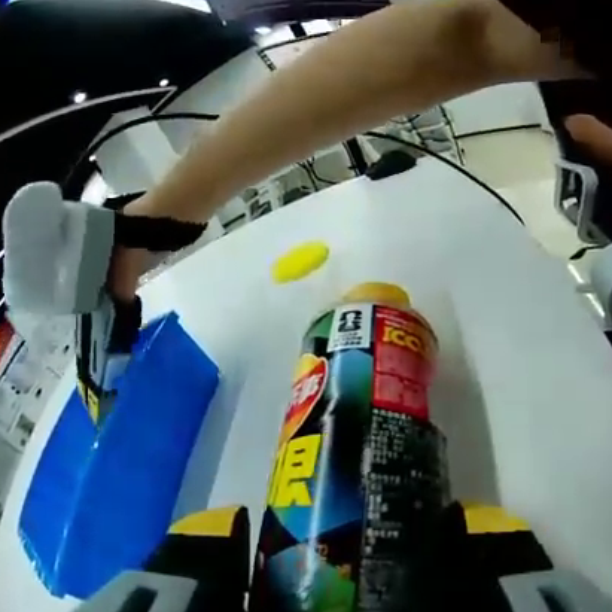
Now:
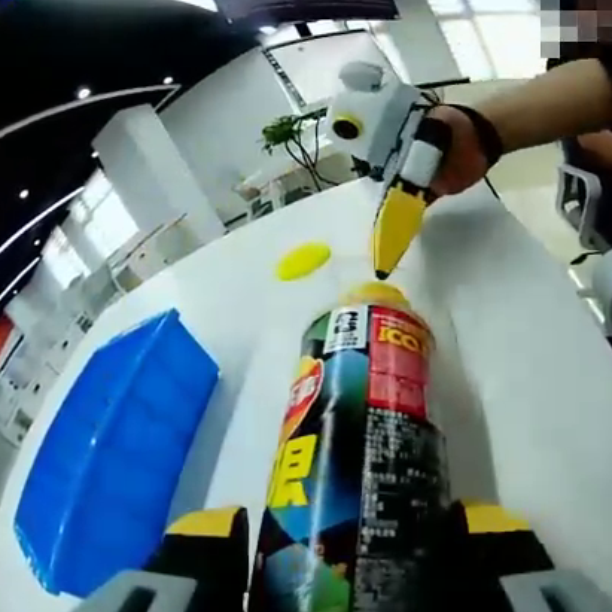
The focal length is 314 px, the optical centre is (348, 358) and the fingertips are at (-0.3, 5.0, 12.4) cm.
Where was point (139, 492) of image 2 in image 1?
[142, 493]
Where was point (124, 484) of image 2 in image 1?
[127, 486]
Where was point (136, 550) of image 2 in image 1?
[140, 551]
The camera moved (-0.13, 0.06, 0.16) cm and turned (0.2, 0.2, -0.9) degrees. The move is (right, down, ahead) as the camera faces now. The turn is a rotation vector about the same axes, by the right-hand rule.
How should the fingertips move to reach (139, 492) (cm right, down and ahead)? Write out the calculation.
Same point in image 1: (142, 493)
Lens distortion: too large to triangulate
Estimated depth ≈ 15.9 cm
Right of the camera ≈ -13.8 cm
Down from the camera ≈ 8.8 cm
From the fingertips = (right, down, depth) − fingertips = (-13.8, 8.8, 15.9) − (-0.3, 5.0, 12.4) = (-13.5, 3.8, 3.5) cm
Between the fingers? no
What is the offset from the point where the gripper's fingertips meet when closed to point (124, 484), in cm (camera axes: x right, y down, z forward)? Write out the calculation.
Same point in image 1: (127, 486)
Lens distortion: too large to triangulate
Estimated depth ≈ 14.9 cm
Right of the camera ≈ -14.2 cm
Down from the camera ≈ 8.0 cm
From the fingertips = (right, down, depth) − fingertips = (-14.2, 8.0, 14.9) − (-0.3, 5.0, 12.4) = (-13.9, 3.0, 2.5) cm
Between the fingers? no
